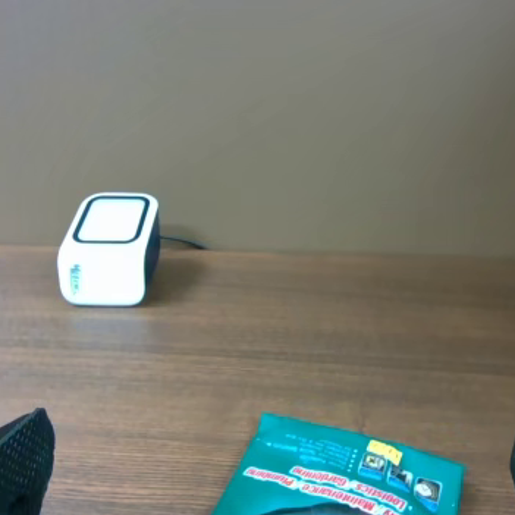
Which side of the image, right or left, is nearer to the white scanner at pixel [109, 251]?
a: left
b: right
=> a
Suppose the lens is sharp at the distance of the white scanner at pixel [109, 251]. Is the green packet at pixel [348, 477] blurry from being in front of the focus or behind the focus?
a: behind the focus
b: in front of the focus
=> b
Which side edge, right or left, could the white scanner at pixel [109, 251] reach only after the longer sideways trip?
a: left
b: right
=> b
